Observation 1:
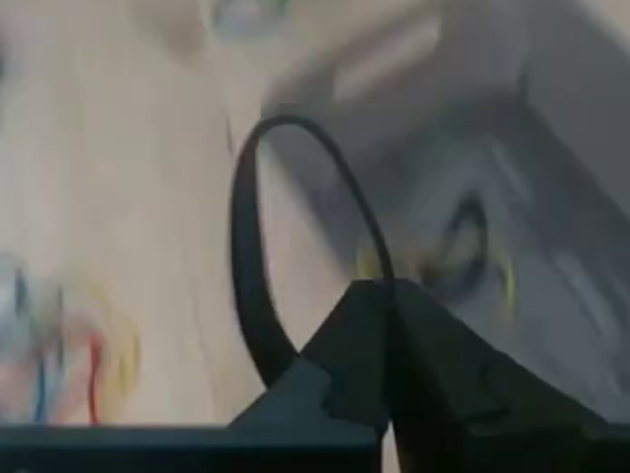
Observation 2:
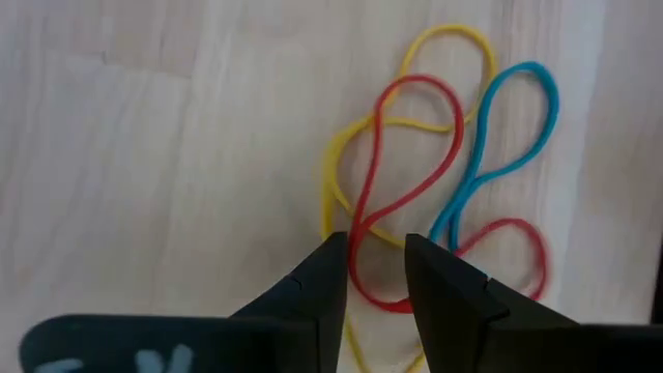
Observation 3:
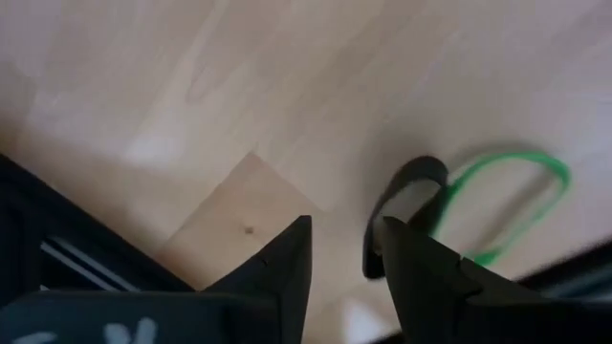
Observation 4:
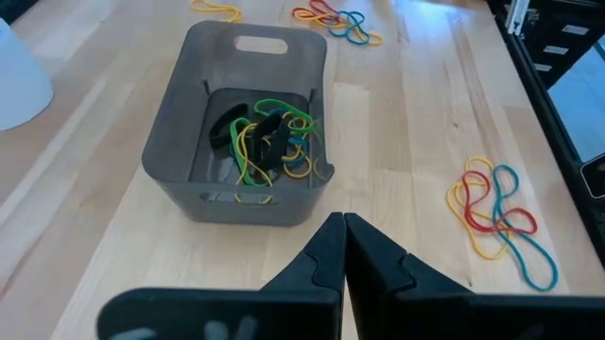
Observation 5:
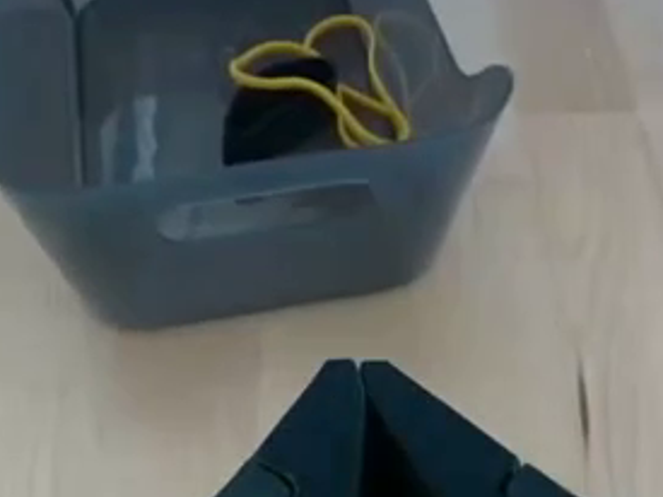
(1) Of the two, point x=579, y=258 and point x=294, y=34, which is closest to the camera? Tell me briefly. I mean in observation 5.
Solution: Going with point x=579, y=258.
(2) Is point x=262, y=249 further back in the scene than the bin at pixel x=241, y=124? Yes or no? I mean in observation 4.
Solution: no
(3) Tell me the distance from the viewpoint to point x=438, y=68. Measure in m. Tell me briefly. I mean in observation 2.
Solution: 0.112 m, roughly.
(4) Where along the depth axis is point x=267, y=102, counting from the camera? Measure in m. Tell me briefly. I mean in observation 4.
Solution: Depth: 0.357 m.
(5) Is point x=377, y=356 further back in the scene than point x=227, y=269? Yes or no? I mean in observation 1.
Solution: no
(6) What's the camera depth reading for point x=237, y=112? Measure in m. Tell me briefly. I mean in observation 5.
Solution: About 0.294 m from the camera.
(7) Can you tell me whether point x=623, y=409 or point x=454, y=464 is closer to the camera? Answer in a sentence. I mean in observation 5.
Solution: Point x=454, y=464 is nearer the lens.
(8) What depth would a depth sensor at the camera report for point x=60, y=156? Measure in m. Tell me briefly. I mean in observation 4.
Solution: Approximately 0.296 m.
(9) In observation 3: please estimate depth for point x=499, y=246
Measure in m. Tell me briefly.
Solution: Estimated at 0.143 m.
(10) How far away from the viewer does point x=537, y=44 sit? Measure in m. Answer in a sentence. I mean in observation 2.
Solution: I'd estimate 0.118 m.
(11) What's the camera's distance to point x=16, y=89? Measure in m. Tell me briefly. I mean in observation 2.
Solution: Depth: 0.091 m.
